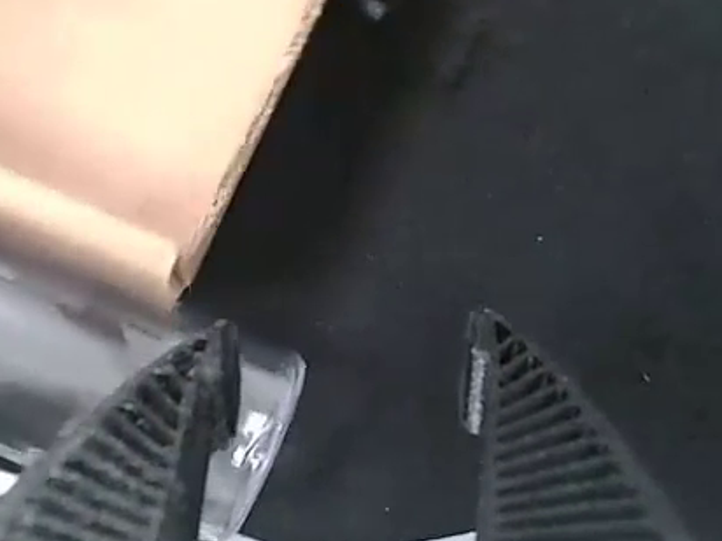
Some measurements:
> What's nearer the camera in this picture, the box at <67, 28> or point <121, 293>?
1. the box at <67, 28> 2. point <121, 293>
2
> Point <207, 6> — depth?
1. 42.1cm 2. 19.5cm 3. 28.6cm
2
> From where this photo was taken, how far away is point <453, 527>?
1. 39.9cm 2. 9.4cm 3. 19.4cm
3
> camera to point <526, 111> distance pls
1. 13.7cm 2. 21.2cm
2
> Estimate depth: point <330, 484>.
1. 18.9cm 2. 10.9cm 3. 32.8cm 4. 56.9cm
1
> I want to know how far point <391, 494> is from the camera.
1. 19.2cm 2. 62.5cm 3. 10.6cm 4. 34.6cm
1
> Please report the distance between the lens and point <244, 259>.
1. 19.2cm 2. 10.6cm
1
